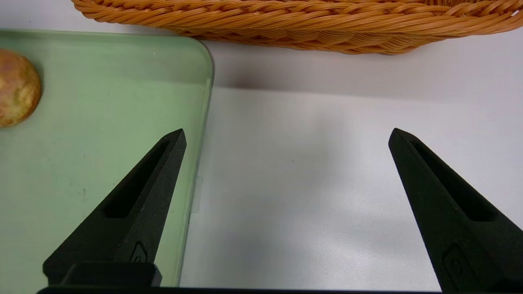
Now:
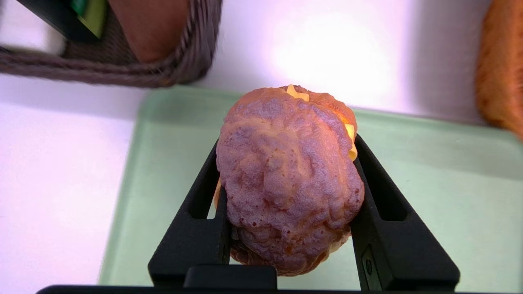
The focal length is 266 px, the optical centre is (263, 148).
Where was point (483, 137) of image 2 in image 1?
[179, 47]
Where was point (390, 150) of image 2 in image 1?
[101, 67]
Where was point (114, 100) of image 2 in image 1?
out of view
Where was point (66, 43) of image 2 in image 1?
out of view
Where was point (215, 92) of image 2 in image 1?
out of view
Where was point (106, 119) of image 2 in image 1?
out of view
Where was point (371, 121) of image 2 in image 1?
[89, 43]
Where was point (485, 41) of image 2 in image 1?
out of view
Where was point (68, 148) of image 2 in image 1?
out of view
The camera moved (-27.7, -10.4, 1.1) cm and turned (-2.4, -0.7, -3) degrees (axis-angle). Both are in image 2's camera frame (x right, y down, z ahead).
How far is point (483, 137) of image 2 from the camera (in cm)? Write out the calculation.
Match in image 1: (179, 47)
Lens distortion: small
Corrected for the turn = (179, 47) rotated by (2.4, 0.7, 3) degrees = (187, 30)
Parallax in x = 187 - 483 = -296 px
Pixels from centre = 187 - 263 = -76 px
Depth = (focal length * move right - pixels from centre * move ahead) / parallax = (266 * (-27.7) - (-76) * 1.1) / (-296) = (-7368.2 - (-83.6)) / (-296) = -7284.6 / (-296) = 24.6 cm
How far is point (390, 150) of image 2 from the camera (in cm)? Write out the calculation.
Match in image 1: (101, 67)
Lens distortion: small
Corrected for the turn = (101, 67) rotated by (2.4, 0.7, 3) degrees = (108, 47)
Parallax in x = 108 - 390 = -282 px
Pixels from centre = 108 - 263 = -155 px
Depth = (focal length * move right - pixels from centre * move ahead) / parallax = (266 * (-27.7) - (-155) * 1.1) / (-282) = (-7368.2 - (-170.5)) / (-282) = -7197.7 / (-282) = 25.5 cm
